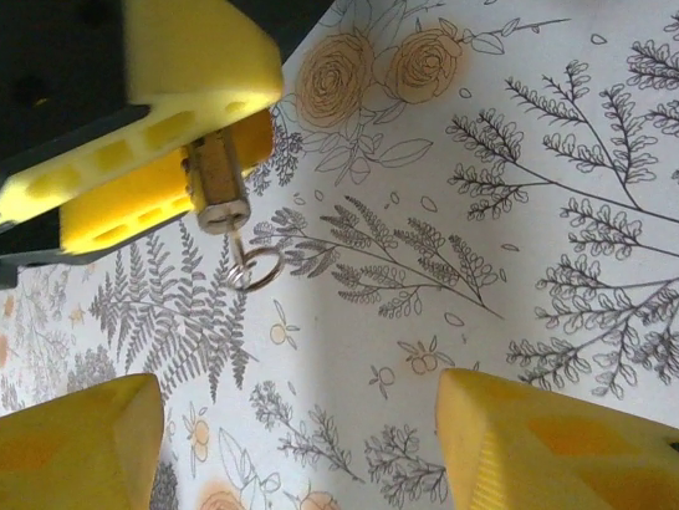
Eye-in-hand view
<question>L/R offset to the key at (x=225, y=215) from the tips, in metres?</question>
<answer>Left 0.016 metres.</answer>
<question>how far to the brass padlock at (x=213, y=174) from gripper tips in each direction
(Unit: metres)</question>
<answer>Left 0.018 metres / up 0.035 metres / forward 0.027 metres.</answer>
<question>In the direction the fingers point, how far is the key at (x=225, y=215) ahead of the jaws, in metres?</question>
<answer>Approximately 0.027 metres.</answer>
